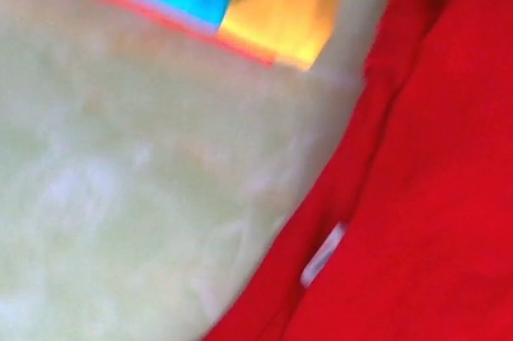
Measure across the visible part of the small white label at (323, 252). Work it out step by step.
Real size ~ 3.0 cm
Edge pixels: (301, 284), (344, 225)
Size in the image = sqrt((344 - 301)**2 + (284 - 225)**2) = 73 px
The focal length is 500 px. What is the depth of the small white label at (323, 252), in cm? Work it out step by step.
Distance from the camera = focal length * real size / size in the image = 500 * 3.0 / 73 = 20.5 cm
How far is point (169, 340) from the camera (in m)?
0.200
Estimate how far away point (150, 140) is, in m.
0.197
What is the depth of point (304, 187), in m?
0.214
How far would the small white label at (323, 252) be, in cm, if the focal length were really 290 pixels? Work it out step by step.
Distance from the camera = focal length * real size / size in the image = 290 * 3.0 / 73 = 11.9 cm
